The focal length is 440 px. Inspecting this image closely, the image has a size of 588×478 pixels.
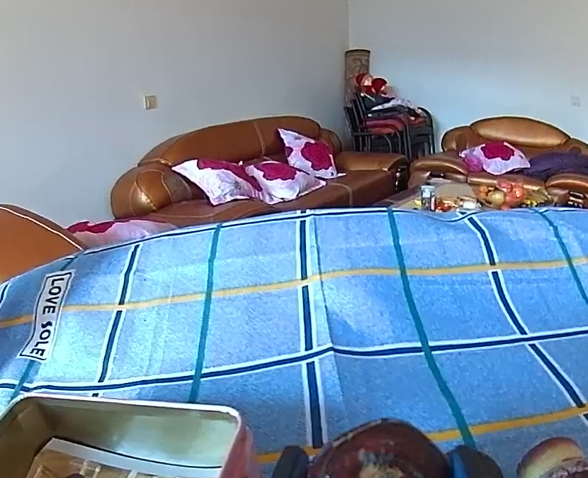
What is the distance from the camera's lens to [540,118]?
348.6cm

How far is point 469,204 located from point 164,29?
7.255 feet

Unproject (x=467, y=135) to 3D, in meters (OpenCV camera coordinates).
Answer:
(1.448, -0.963, 3.525)

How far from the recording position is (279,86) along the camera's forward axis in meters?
3.54

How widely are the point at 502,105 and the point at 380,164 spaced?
146.7 centimetres

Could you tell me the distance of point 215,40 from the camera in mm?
2931

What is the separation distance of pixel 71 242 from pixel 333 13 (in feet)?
12.84

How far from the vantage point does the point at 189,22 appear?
2724 mm

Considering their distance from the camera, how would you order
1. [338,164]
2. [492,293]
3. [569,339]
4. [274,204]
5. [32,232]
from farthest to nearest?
[338,164] > [274,204] > [32,232] > [492,293] > [569,339]

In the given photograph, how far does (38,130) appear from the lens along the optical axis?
199.4 cm

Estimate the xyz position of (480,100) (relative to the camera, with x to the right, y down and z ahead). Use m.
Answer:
(1.683, -1.416, 3.758)

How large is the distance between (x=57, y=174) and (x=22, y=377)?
2.19 meters

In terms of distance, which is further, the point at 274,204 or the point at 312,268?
the point at 274,204

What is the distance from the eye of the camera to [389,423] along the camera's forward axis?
0.10m

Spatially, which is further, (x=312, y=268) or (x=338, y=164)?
(x=338, y=164)

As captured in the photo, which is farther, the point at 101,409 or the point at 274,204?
the point at 274,204

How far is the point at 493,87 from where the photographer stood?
3.66 meters

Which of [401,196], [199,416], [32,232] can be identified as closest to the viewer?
[199,416]

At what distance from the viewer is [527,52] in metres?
3.41

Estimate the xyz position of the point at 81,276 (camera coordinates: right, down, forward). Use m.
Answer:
(-0.195, 0.023, 0.365)

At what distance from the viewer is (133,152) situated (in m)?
2.52

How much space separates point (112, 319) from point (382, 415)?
0.754 feet

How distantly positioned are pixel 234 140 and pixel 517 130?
2316mm
